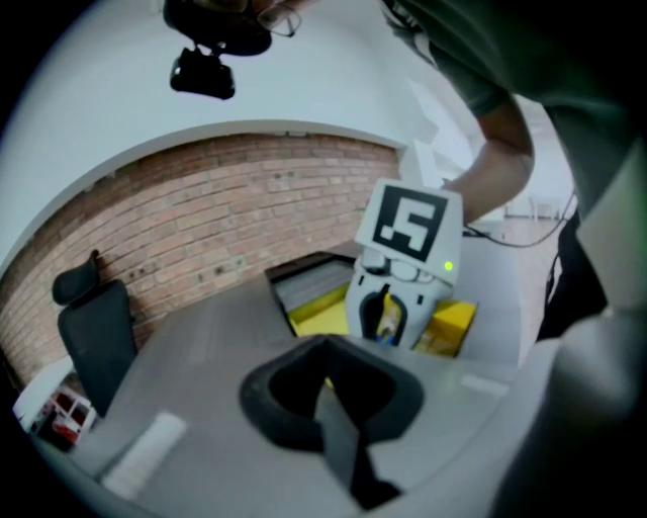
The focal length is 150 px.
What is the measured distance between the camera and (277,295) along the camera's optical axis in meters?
0.295

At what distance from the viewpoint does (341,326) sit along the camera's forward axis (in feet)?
0.822

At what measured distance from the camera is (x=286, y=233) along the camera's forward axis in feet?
2.343

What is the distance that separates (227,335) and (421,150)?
166.1 centimetres

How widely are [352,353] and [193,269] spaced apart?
27.71 inches

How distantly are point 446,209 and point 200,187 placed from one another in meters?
0.761

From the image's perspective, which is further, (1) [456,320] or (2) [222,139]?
(2) [222,139]

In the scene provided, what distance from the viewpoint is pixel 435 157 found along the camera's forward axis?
1.422 metres

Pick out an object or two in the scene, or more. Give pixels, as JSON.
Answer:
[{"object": "dark green sleeve", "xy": [484, 66]}]

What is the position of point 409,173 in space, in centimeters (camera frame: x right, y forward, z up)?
(72.5, 108.9, 71.9)

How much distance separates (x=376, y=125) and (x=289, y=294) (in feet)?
3.765

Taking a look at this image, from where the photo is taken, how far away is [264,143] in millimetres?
593

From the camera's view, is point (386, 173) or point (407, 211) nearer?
point (407, 211)

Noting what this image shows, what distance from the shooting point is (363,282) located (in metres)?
0.172

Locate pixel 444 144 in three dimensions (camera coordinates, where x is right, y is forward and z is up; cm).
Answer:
(166.7, 147.6, 158.8)

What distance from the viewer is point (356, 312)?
17.3 cm

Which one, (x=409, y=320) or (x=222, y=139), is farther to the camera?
(x=222, y=139)

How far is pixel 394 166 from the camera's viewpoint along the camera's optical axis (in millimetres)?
1110
